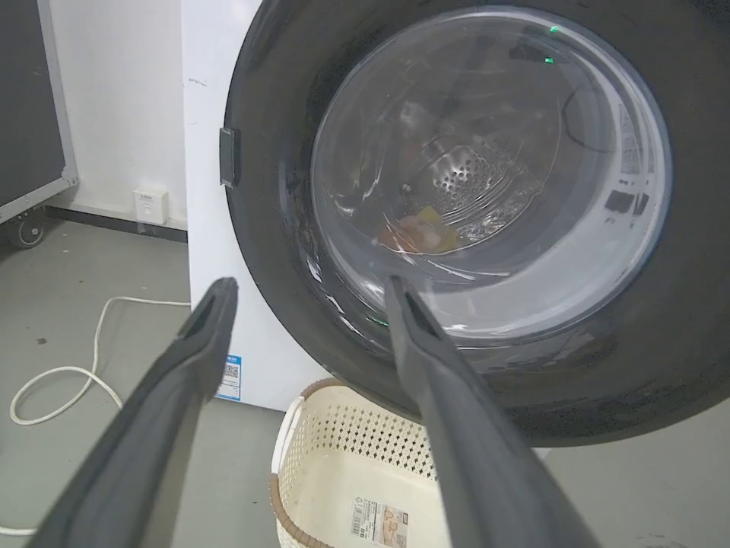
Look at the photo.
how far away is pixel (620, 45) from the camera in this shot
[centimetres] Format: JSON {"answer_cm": 33.5}
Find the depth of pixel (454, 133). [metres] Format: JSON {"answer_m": 0.432}
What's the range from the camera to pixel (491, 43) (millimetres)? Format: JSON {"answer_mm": 364}
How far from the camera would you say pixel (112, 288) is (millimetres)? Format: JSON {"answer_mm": 865}
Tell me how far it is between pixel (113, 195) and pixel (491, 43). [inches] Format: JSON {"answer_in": 43.5}
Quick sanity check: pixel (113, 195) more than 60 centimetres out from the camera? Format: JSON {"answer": true}
